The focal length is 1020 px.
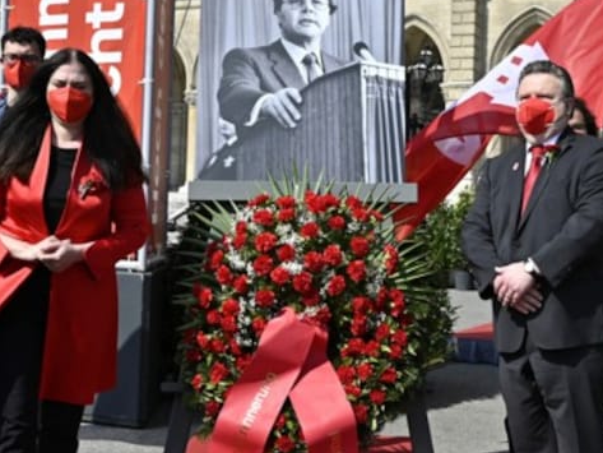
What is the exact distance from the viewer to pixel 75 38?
6.14m

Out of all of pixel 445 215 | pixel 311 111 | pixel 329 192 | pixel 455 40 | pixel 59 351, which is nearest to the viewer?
pixel 59 351

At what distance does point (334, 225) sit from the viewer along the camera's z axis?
3972 millimetres

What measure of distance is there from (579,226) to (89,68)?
5.97 ft

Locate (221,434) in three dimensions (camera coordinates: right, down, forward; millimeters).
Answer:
(-302, 781, 3827)

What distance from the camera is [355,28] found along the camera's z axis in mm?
5419

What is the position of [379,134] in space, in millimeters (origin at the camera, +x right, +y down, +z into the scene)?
(413, -487, 5412)

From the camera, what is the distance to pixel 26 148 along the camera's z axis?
3565 millimetres

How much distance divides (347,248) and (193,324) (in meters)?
0.68

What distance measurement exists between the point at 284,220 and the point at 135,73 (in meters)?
2.44

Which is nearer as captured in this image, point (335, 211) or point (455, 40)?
point (335, 211)

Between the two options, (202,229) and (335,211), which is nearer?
(335,211)

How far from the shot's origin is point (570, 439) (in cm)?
363

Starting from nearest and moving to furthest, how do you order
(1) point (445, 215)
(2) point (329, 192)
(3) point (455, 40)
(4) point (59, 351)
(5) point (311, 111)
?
(4) point (59, 351) < (2) point (329, 192) < (5) point (311, 111) < (1) point (445, 215) < (3) point (455, 40)

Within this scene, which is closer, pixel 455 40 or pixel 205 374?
pixel 205 374

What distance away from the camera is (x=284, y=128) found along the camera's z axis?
5.26 m

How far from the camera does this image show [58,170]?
361 centimetres

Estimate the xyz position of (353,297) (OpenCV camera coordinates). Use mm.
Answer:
(202, 276, 3941)

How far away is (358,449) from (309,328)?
514 millimetres

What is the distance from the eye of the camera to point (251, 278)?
155 inches

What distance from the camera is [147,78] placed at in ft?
19.7

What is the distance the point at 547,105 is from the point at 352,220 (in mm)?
885

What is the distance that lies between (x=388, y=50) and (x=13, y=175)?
2.52m
